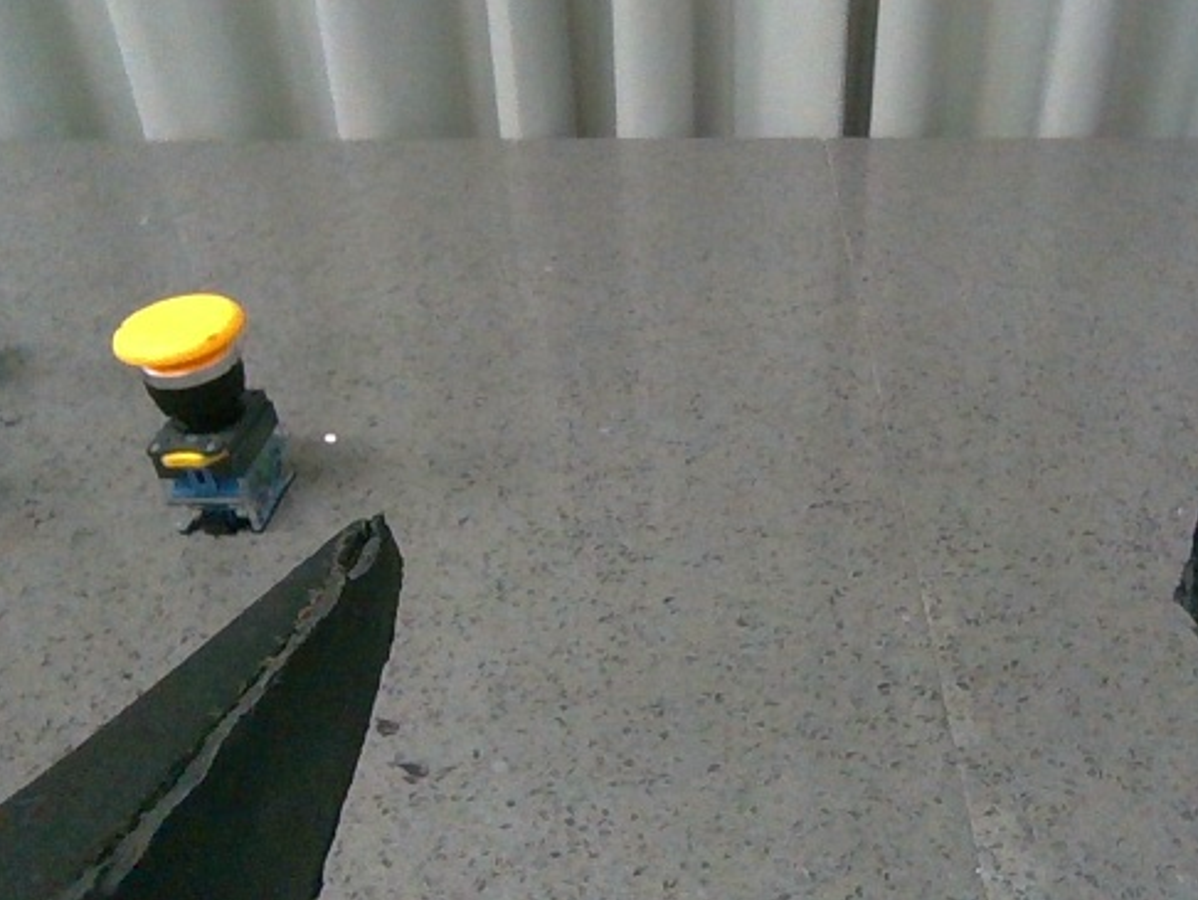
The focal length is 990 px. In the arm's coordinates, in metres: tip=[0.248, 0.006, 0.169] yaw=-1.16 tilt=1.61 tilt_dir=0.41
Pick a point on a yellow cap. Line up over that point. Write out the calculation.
Yellow cap: at (178, 334)
Spot straight below the gripper: below the picture
Error right in the picture ≈ -0.163 m
Error up in the picture ≈ 0.180 m
Picture right, in the arm's axes = (cos(yaw), sin(yaw)) = (cos(-1.16), sin(-1.16)) = (0.399, -0.917)
Picture up, in the arm's axes = (-sin(yaw), cos(yaw)) = (0.917, 0.399)
Move = error right * picture right + error up * picture up = -0.163 * (0.399, -0.917) + 0.180 * (0.917, 0.399) = (0.100, 0.221) m
Target = tip + move = (0.248, 0.006) + (0.100, 0.221) = (0.348, 0.227) m
Length of the move = sqrt(0.100^2 + 0.221^2) = 0.243 m
Lined up before the move (within 0.02 m)? 0.243 >= 0.02, so no
